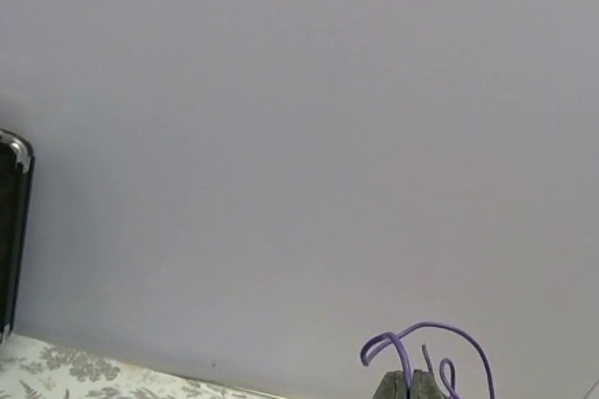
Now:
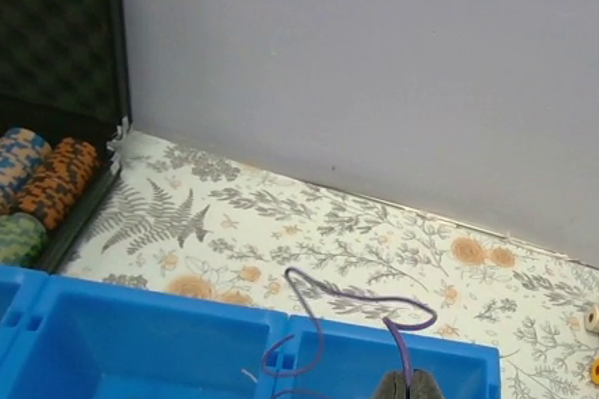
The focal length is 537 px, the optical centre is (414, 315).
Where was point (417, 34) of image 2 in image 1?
[295, 262]
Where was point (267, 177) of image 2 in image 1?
[148, 375]
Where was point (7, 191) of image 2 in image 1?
out of view
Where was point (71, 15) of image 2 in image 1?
out of view
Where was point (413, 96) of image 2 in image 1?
[290, 307]
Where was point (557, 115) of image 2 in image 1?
[411, 323]
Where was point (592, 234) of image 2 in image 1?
out of view
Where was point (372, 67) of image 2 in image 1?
[255, 284]
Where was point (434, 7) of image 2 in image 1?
[310, 243]
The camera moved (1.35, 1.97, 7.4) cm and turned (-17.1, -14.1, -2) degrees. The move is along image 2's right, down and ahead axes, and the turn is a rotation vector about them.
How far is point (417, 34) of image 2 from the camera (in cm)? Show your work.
Same point in image 1: (295, 262)
Lens distortion: small
With the camera's turn undone = (295, 262) rotated by (17.1, 14.1, 2) degrees = (431, 91)
Parallax in y = 91 − 34 = 57 px
Pixels from centre = 91 − 315 = -224 px
Depth = (focal length × move down − pixels from centre × move ahead) ÷ parallax = (537 × 1.97 − (-224) × 7.4) ÷ 57 = (1057.89 − (-1657.6)) ÷ 57 = 2715.49 ÷ 57 = 47.6 cm
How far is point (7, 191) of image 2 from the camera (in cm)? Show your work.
Same point in image 1: out of view, so can't triangulate
Depth ≈ 44.9 cm
